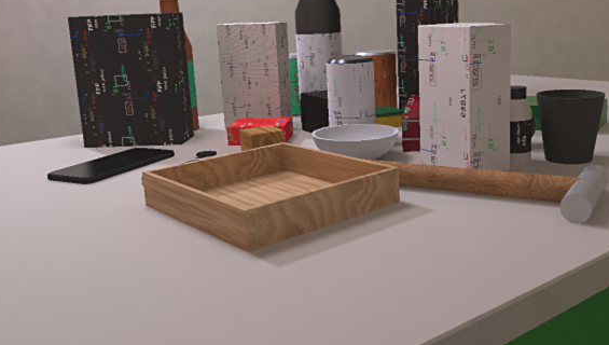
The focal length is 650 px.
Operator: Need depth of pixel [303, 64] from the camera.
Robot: 106.7 cm
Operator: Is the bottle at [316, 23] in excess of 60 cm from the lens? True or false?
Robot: True
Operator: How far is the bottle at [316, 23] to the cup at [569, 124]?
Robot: 46.3 cm
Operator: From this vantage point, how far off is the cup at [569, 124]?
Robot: 72.5 cm
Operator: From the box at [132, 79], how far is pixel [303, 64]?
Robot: 27.3 cm
